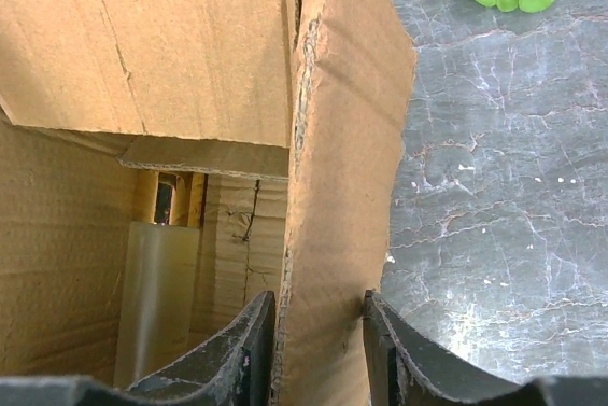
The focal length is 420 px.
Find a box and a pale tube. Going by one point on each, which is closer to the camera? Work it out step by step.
Box: at (273, 94), depth ≈ 14.7 cm
Pale tube: at (163, 251), depth ≈ 26.3 cm
Comparison: 14.7 < 26.3
Closer to the camera: box
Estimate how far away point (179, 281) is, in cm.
27.1
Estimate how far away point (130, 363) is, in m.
0.26
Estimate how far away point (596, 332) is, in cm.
26.0
